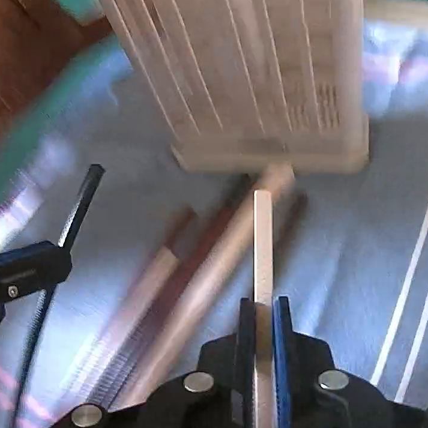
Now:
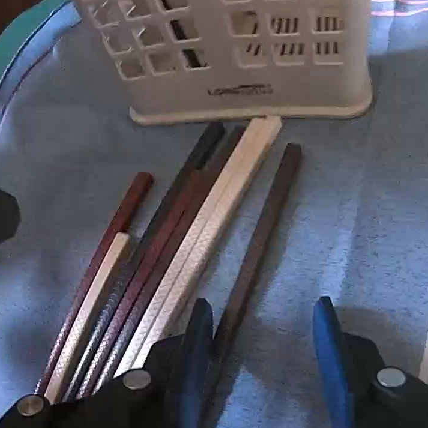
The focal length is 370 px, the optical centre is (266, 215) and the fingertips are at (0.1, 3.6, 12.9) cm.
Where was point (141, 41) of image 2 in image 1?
[186, 103]
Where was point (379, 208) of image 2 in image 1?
[361, 246]
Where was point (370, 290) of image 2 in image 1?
[345, 311]
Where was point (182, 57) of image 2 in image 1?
[217, 118]
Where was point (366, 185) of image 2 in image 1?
[354, 227]
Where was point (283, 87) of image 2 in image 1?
[295, 145]
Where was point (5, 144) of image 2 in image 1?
[69, 176]
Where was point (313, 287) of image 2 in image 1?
[299, 308]
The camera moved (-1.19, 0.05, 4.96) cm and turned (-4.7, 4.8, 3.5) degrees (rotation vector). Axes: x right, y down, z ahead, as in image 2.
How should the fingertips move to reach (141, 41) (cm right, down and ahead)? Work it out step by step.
Match in image 1: (186, 103)
Lens distortion: too large to triangulate
Depth ~ 15.3 cm
Right of the camera ~ -5.8 cm
Down from the camera ~ -8.2 cm
Offset = (right, down, depth) - fingertips = (-5.8, -8.2, 15.3) - (0.1, 3.6, 12.9) = (-5.9, -11.8, 2.4) cm
Between the fingers? no
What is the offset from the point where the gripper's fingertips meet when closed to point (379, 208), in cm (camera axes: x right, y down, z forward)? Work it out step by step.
Match in image 1: (361, 246)
Lens distortion: small
With the camera's turn undone = (361, 246) rotated by (4.7, -4.8, -3.5) degrees = (329, 211)
Shift in x = 329 - 379 = -50 px
Pixels from centre = 329 - 266 = 63 px
Depth = (focal length * move right - pixels from centre * move ahead) / shift = (370 * (-1.19) - 63 * 4.96) / (-50) = (-440.3 - 312.48) / (-50) = -752.78 / (-50) = 15.1 cm
Right of the camera = (x - centre x) * depth / focal length = (379 - 266) * 15.1 / 370 = 4.6 cm
Down from the camera = (y - centre y) * depth / focal length = (208 - 215) * 15.1 / 370 = -0.3 cm
Offset = (right, down, depth) - fingertips = (4.6, -0.3, 15.1) - (0.1, 3.6, 12.9) = (4.5, -3.9, 2.2) cm
Between the fingers? no
